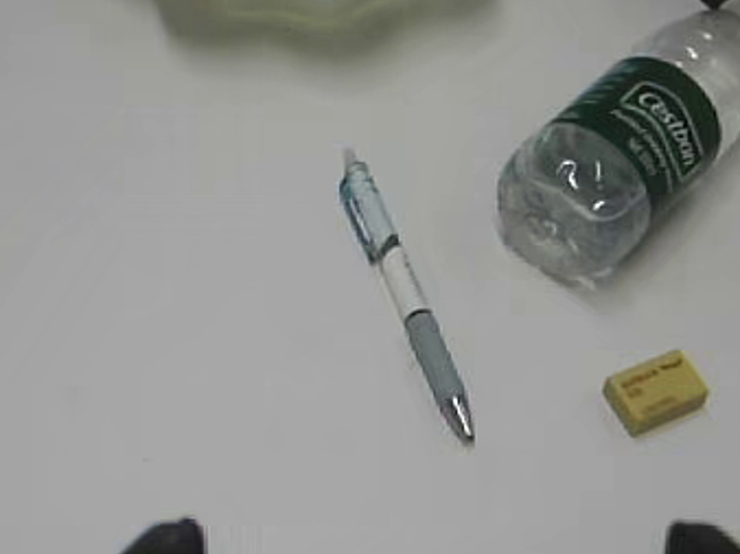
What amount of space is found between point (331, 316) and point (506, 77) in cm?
16.0

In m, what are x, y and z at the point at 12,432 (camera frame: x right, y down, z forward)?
(-0.127, 0.055, 0.387)

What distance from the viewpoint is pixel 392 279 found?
0.425 m

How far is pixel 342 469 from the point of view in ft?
1.247

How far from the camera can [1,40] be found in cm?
51.5

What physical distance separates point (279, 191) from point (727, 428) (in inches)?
8.10

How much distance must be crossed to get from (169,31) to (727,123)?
26.1cm

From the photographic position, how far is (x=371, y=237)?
17.23 inches

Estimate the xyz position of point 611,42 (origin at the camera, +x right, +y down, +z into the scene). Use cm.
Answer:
(11.7, -11.4, 52.4)

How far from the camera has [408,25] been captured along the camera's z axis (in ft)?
1.739

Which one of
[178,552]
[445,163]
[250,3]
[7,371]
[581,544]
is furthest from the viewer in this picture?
[250,3]

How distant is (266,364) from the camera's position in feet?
1.336

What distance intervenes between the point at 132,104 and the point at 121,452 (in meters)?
0.178

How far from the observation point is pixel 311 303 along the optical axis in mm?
425

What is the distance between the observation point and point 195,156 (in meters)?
0.473

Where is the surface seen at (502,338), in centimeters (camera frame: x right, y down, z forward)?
(5.1, 2.4, 41.6)

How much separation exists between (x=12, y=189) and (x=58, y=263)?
47mm

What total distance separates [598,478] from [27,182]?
26.4 cm

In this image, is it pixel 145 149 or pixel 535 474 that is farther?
pixel 145 149

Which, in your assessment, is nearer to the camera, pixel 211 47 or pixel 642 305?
pixel 642 305

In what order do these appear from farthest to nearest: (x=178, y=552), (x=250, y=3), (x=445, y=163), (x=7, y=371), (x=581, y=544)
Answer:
1. (x=250, y=3)
2. (x=445, y=163)
3. (x=7, y=371)
4. (x=581, y=544)
5. (x=178, y=552)

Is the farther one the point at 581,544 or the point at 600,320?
the point at 600,320

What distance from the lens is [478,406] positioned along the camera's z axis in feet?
1.303
